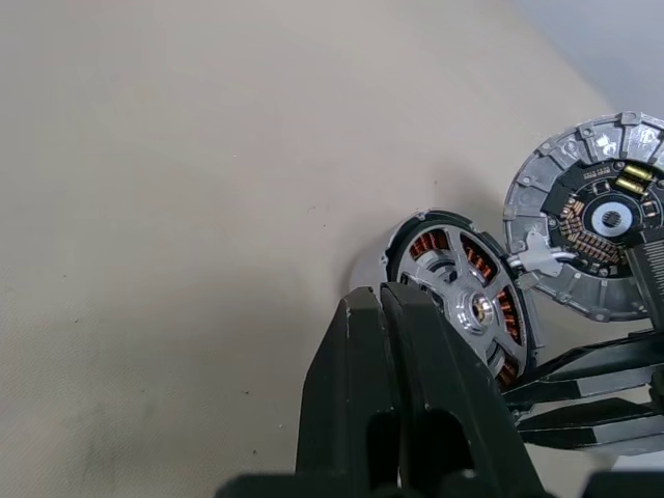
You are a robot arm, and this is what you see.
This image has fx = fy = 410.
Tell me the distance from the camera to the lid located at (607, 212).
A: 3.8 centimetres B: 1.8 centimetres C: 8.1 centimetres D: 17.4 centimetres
D: 17.4 centimetres
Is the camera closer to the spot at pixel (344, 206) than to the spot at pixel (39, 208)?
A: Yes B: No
B: No
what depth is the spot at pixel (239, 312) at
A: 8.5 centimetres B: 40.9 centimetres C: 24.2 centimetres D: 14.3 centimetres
D: 14.3 centimetres
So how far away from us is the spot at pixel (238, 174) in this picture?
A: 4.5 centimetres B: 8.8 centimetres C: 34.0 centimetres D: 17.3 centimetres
D: 17.3 centimetres
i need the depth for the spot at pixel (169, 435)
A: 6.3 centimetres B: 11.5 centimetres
B: 11.5 centimetres
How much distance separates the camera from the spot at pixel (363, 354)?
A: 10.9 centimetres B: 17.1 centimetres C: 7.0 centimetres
C: 7.0 centimetres
